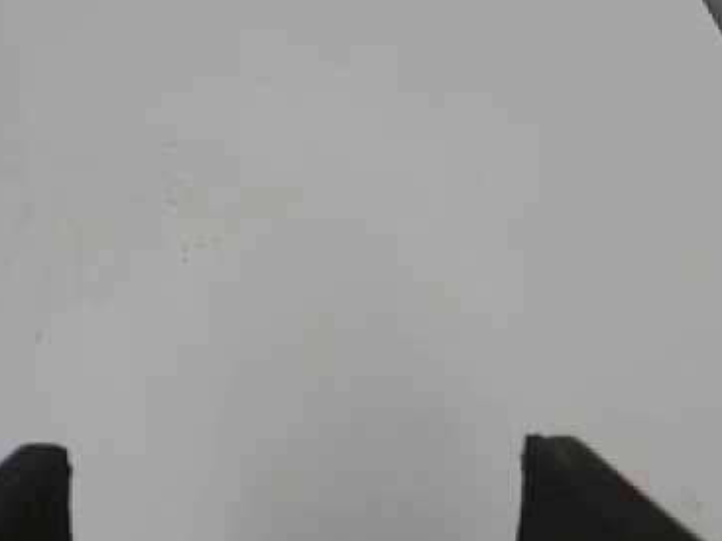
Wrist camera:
> What depth does the camera see the spot at pixel (602,91) at? Use cm. Just the number.
54.9
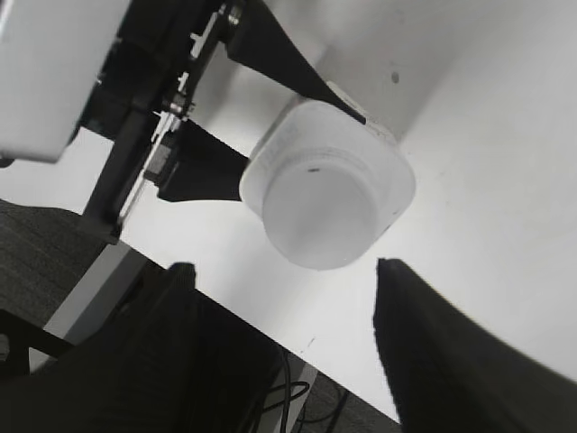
> What depth does the camera see the spot at pixel (389,124) at? Use cm. Just the number.
25.2
